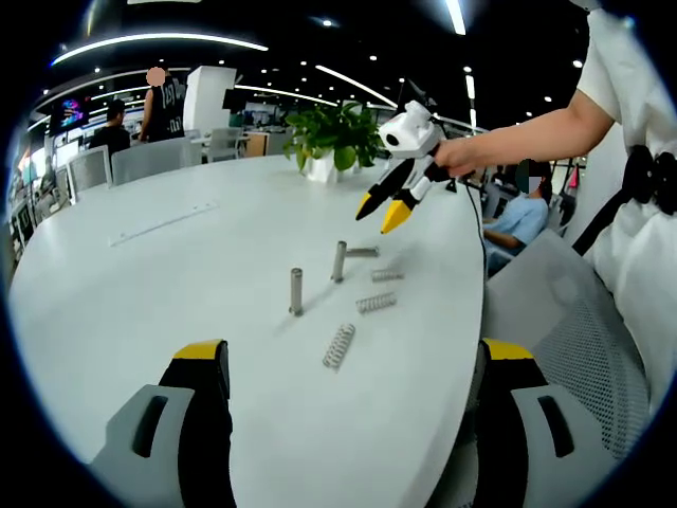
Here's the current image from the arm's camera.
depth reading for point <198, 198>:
19.5 in.
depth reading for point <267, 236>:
15.1 in.
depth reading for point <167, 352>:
6.0 in.
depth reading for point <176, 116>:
32.7 in.
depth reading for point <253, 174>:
30.5 in.
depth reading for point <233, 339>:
7.7 in.
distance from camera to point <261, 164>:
37.6 in.
